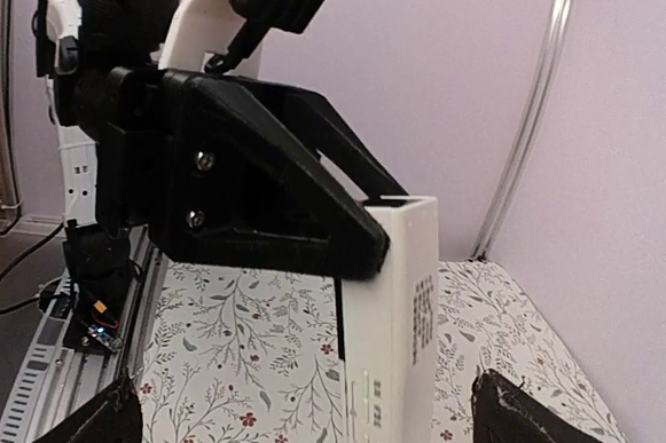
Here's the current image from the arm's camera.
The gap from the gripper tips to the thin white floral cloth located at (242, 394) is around 39.5 cm.
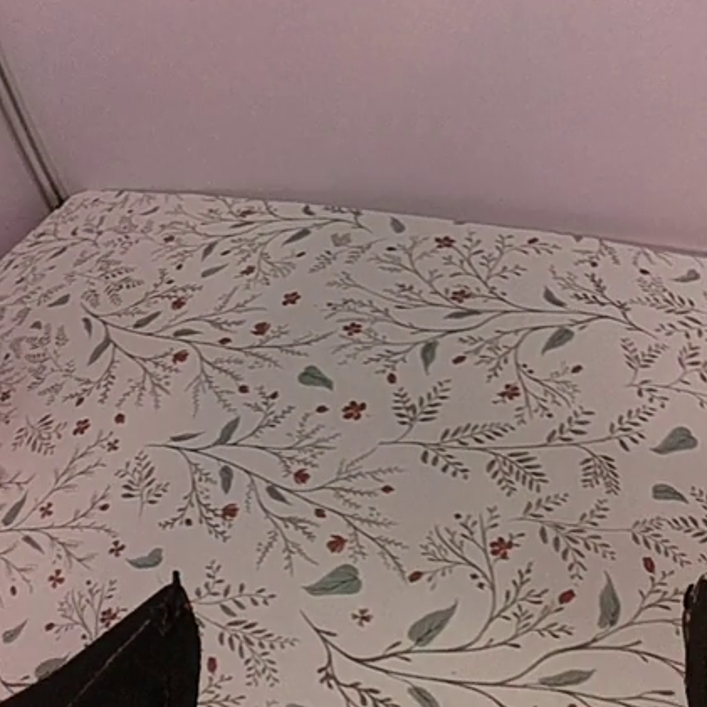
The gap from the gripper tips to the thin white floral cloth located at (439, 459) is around 26.4 cm.
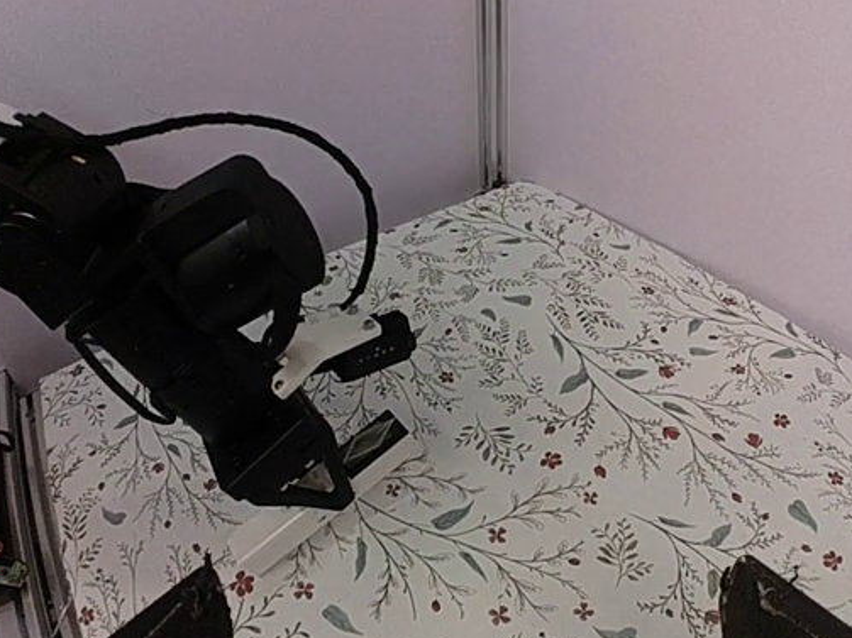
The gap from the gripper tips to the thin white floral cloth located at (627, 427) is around 39.2 cm.
